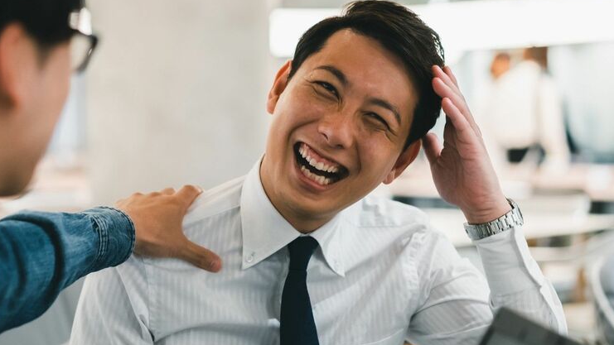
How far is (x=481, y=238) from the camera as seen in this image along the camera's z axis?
55.8 inches

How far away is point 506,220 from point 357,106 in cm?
31

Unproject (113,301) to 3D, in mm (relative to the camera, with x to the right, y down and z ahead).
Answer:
(-310, 208, 1362)

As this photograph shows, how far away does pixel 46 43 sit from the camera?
2.18ft

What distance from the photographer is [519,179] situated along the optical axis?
8.70m

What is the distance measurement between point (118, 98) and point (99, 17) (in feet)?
1.23

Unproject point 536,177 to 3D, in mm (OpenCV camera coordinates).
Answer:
(2303, 50, 8789)

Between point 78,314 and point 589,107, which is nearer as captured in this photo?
point 78,314

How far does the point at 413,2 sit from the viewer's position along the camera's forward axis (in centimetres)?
1147

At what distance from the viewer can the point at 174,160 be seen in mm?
3630

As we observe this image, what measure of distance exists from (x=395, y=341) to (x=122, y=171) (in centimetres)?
244

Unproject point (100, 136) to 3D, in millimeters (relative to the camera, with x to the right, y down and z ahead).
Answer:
(-920, -163, 3776)

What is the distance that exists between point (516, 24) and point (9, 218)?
10362mm

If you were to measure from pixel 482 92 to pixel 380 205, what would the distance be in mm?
10504

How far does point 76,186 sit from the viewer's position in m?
8.61

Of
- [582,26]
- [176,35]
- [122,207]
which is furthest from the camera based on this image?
[582,26]

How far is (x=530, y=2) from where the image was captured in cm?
1080

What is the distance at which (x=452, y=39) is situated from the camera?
36.1ft

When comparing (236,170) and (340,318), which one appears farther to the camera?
(236,170)

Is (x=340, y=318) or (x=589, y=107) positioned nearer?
(x=340, y=318)

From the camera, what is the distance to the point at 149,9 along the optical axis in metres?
3.62

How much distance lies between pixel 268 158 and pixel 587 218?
4437mm

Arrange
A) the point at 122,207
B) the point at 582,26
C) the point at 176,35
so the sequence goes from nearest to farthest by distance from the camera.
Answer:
the point at 122,207 < the point at 176,35 < the point at 582,26
